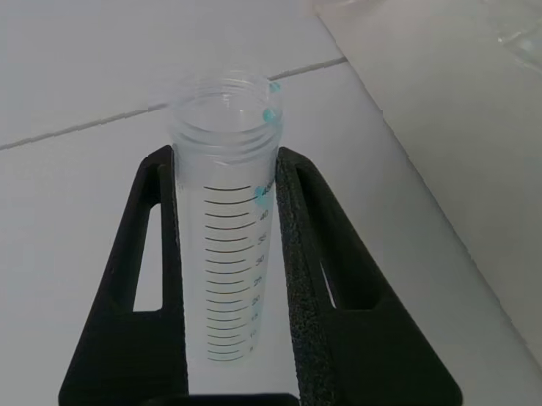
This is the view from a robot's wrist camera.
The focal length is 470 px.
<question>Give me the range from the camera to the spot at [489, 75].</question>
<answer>roughly 32 centimetres</answer>
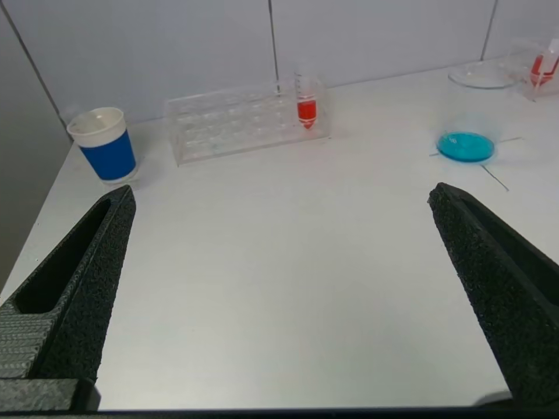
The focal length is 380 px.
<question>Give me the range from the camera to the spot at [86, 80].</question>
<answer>roughly 63 centimetres</answer>
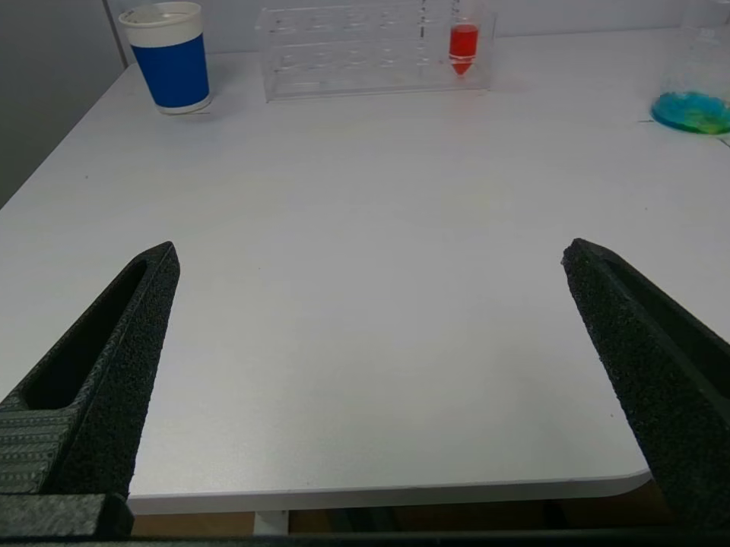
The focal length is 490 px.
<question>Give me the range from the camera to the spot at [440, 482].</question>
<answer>roughly 21 centimetres</answer>
